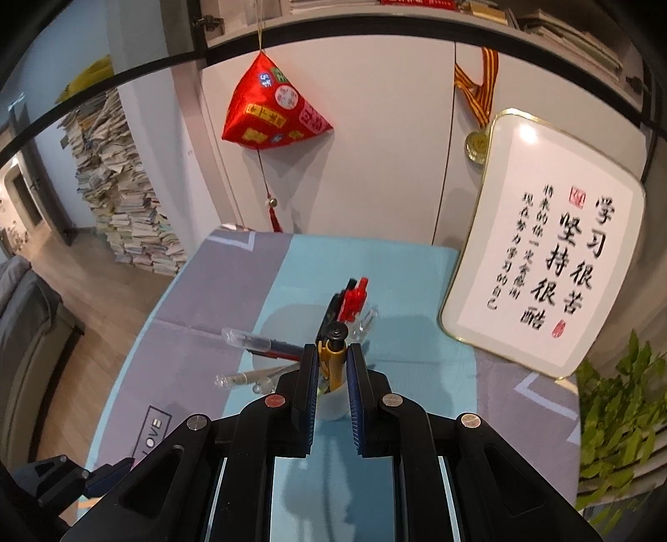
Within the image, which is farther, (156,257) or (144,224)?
(156,257)

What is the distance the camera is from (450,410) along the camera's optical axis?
20.8cm

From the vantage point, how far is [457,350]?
24.8 centimetres

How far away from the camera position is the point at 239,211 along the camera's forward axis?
2.194ft

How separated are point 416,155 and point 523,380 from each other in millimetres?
426

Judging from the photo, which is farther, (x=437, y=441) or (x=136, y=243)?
(x=136, y=243)

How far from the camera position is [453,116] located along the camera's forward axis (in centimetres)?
35.3

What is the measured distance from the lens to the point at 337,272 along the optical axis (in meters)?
0.338

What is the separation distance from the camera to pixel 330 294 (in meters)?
0.315

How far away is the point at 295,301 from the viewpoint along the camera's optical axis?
0.312m

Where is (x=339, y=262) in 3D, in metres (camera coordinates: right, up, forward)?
(0.011, 0.031, 0.350)

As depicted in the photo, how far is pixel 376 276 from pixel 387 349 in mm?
103

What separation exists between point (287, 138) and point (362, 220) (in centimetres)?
26.7

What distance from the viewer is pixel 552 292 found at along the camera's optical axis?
0.182 meters

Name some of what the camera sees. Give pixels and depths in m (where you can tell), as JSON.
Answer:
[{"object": "green plant", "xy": [617, 409]}, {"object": "cup", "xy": [334, 402], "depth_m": 0.220}, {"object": "framed calligraphy board", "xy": [546, 271], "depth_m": 0.181}]

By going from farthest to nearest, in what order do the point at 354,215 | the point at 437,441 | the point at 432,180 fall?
the point at 354,215, the point at 432,180, the point at 437,441

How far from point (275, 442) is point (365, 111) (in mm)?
501

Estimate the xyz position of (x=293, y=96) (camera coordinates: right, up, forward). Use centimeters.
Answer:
(-6.4, 31.5, 34.3)
